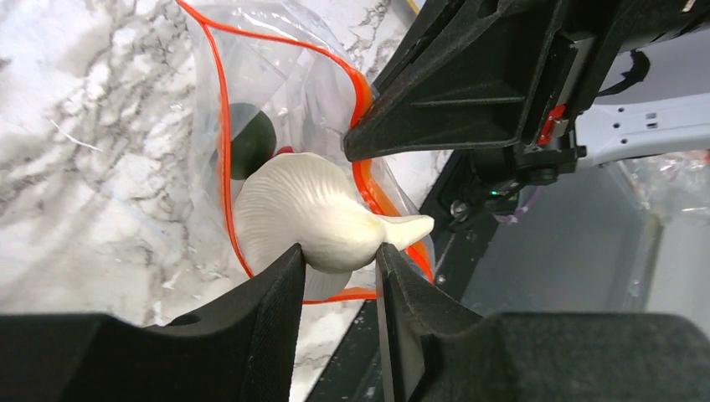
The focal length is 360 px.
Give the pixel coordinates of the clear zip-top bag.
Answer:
(276, 108)

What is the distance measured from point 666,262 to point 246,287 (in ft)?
3.417

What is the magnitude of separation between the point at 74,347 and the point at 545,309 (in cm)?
65.1

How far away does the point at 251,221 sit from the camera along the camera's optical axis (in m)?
0.148

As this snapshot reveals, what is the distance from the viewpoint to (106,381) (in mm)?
34

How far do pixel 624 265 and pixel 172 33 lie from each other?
2.812ft

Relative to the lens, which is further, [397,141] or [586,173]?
[586,173]

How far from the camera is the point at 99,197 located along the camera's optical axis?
294 mm

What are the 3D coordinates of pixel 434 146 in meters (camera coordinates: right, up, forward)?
(0.035, 0.027, 0.167)

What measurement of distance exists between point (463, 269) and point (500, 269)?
0.252 feet

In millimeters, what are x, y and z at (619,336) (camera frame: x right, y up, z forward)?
(24, -12, 33)

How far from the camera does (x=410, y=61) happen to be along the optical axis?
5.94 inches

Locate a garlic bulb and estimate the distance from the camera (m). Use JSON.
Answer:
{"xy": [314, 213], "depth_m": 0.134}

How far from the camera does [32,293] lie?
0.266 meters

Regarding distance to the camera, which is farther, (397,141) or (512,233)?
(512,233)

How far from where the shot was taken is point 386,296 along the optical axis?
10.2cm

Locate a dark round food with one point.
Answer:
[251,151]

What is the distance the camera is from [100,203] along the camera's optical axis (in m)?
0.294

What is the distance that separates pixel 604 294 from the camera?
675mm

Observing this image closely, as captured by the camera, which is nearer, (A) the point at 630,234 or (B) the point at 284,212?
(B) the point at 284,212
